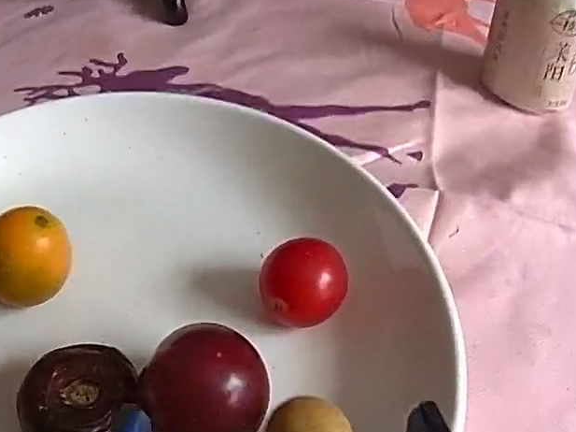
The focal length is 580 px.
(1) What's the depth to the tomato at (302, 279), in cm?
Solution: Roughly 19.2 cm.
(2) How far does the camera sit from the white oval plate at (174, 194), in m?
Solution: The white oval plate at (174, 194) sits about 0.248 m away.
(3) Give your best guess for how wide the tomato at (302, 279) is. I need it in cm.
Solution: I'd estimate 3.0 cm.
